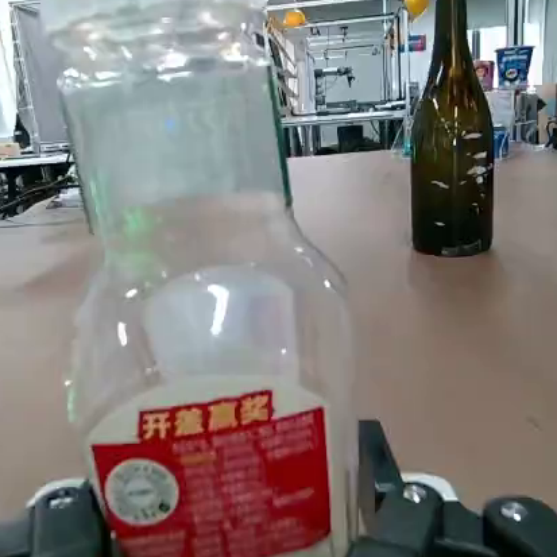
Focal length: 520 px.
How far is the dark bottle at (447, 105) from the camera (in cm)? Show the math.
True size ≈ 6.6 cm
Opposite edges: (420, 105), (487, 105)
Size in the image = 487 − 420 = 67 px
Distance from the camera = focal length × true size ÷ size in the image = 520 × 6.6 ÷ 67 = 51.2 cm
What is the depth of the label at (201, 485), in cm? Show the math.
True size ≈ 4.0 cm
Opposite edges: (104, 501), (326, 465)
Size in the image = √((326 − 104)² + (501 − 465)²) = 225 px
Distance from the camera = focal length × true size ÷ size in the image = 520 × 4.0 ÷ 225 = 9.2 cm
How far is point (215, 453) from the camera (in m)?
0.090
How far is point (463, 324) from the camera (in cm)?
38.9
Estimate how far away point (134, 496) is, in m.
0.090
